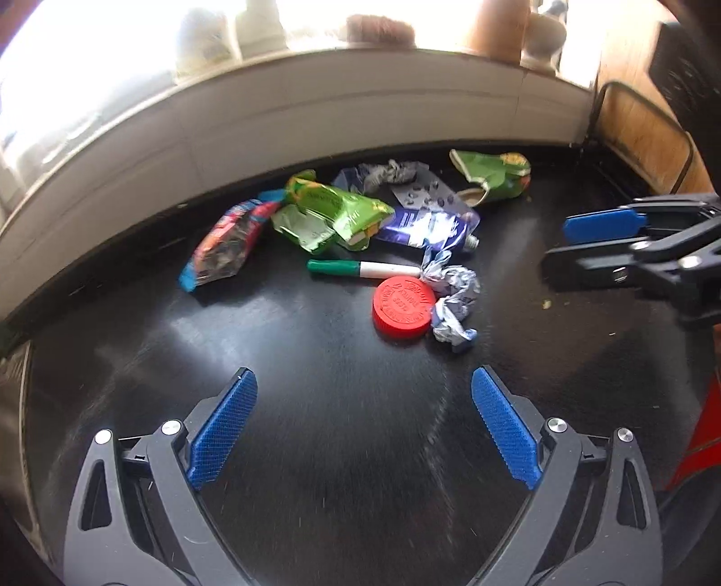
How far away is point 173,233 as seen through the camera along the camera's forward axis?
0.922 feet

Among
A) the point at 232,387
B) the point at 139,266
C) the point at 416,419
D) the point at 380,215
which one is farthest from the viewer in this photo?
the point at 139,266

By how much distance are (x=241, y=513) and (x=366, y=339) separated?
0.168 metres

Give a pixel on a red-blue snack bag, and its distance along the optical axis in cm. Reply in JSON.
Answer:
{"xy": [228, 244], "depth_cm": 23.1}

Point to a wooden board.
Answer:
[640, 126]

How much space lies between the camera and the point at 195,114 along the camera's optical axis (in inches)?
7.80

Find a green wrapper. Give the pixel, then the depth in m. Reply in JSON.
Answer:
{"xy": [334, 212], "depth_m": 0.251}

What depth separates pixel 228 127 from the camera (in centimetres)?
22.6

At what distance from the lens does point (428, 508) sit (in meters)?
0.140

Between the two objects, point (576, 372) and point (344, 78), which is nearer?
point (576, 372)

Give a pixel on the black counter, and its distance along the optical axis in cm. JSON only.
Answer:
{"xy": [316, 361], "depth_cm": 20.4}

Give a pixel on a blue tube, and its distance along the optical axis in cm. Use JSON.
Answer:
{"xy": [428, 228], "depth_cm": 25.4}

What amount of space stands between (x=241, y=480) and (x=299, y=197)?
0.260 m

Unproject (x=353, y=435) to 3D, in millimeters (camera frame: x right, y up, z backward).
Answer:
(-5, -97, -173)

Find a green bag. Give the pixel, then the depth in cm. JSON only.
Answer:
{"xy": [494, 176], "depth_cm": 27.4}

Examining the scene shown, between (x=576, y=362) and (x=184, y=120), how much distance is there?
1.465 ft

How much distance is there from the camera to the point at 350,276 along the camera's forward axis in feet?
0.812

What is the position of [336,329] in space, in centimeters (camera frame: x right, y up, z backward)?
(-1.9, -2.8, -21.9)

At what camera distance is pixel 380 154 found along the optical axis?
304mm

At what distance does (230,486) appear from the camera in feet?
0.481

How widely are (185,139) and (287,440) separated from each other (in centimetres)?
30.1

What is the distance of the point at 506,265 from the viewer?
0.830ft

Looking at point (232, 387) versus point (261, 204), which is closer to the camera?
point (232, 387)
